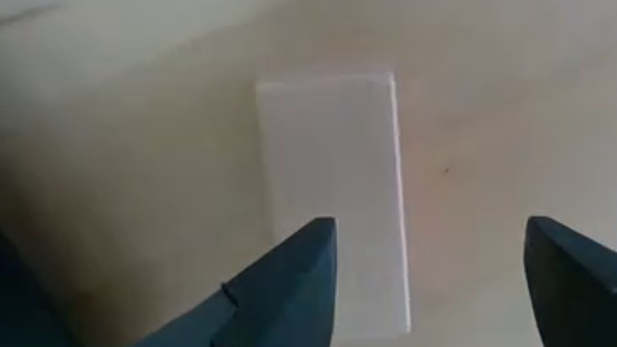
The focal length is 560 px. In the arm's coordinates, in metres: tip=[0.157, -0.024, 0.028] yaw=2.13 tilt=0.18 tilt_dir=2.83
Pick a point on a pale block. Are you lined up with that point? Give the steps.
Pale block: at (330, 205)
Where the gripper would land: (389, 187)
Error right in the image ≈ -0.015 m
Error up in the image ≈ -0.005 m
Image right, in the arm's axes = (cos(yaw), sin(yaw)) = (cos(2.13), sin(2.13)) = (-0.531, 0.848)
Image up, in the arm's axes = (-sin(yaw), cos(yaw)) = (-0.848, -0.531)
Move = error right × image right + error up × image up = -0.015 × (-0.531, 0.848) + (-0.005) × (-0.848, -0.531) = (0.012, -0.010) m
Target = tip + move = (0.157, -0.024) + (0.012, -0.010) = (0.169, -0.034) m
Distance to move = √(0.012² + (-0.010)²) = 0.016 m
Lined up (within 0.02 m)? 0.016 < 0.02, so yes
